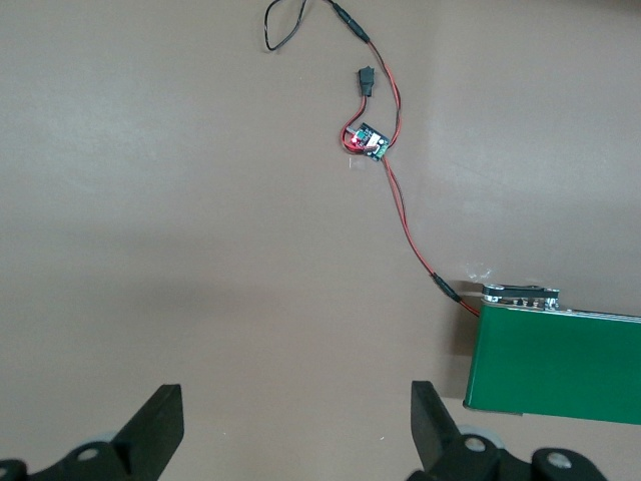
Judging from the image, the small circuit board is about 51 millimetres long.
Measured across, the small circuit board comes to 34 millimetres.
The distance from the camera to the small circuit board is 549 millimetres.
